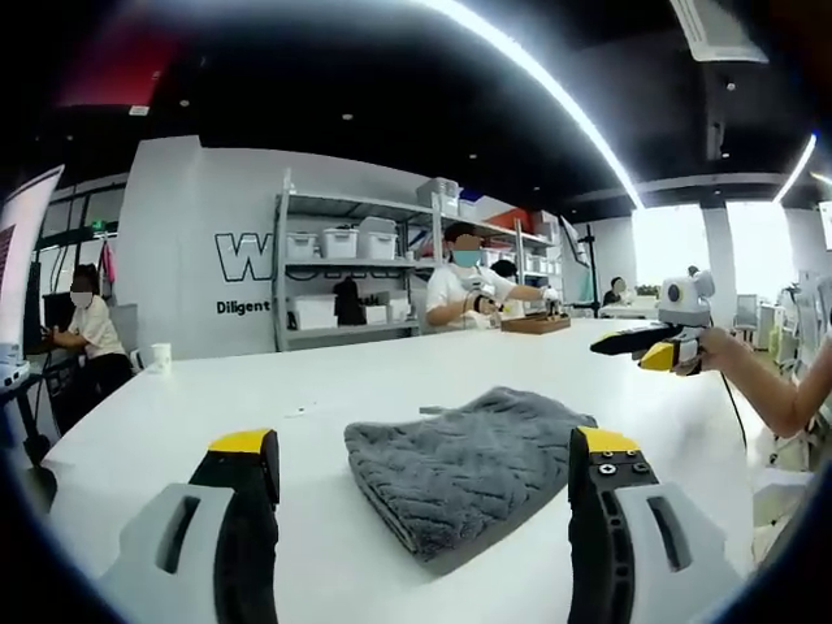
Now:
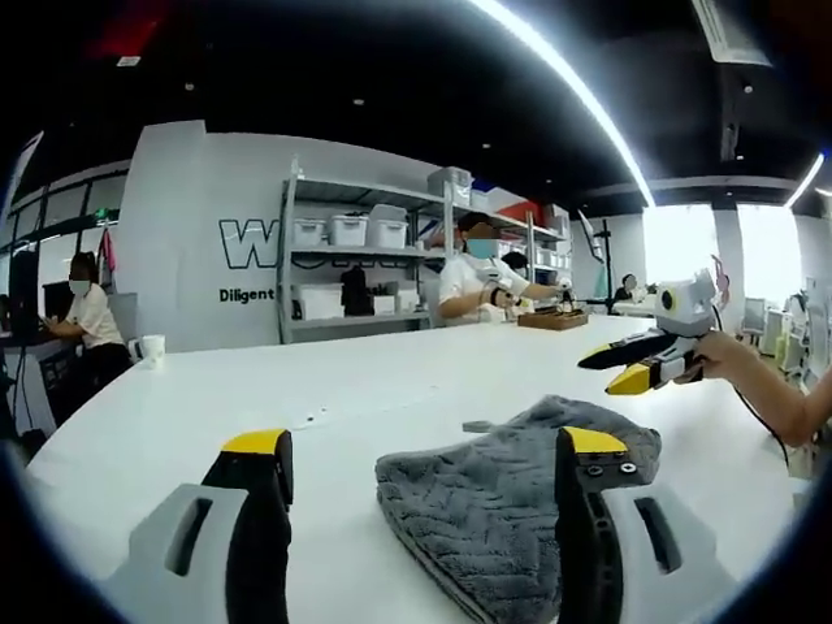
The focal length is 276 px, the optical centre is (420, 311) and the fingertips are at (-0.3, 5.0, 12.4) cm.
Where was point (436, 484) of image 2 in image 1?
[389, 447]
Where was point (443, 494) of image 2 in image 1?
[395, 455]
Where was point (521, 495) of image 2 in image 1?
[451, 457]
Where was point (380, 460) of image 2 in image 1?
[348, 427]
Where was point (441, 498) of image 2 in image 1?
[390, 455]
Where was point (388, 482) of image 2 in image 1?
[352, 442]
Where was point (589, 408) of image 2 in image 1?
[534, 397]
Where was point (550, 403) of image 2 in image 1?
[496, 393]
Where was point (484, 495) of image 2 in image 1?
[424, 456]
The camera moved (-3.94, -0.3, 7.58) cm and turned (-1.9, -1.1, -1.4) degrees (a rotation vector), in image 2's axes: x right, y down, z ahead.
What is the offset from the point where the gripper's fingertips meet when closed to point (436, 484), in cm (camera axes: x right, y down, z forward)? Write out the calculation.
In image 1: (389, 447)
Lens distortion: too large to triangulate
Depth ~ 17.0 cm
Right of the camera ~ 1.1 cm
Down from the camera ~ 12.4 cm
From the fingertips = (right, down, depth) - fingertips = (1.1, 12.4, 17.0) - (-0.3, 5.0, 12.4) = (1.4, 7.4, 4.6) cm
Between the fingers? no
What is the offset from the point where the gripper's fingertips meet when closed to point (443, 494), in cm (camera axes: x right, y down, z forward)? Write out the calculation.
In image 1: (395, 455)
Lens distortion: too large to triangulate
Depth ~ 15.8 cm
Right of the camera ~ 1.6 cm
Down from the camera ~ 12.5 cm
From the fingertips = (right, down, depth) - fingertips = (1.6, 12.5, 15.8) - (-0.3, 5.0, 12.4) = (1.9, 7.5, 3.4) cm
Between the fingers? no
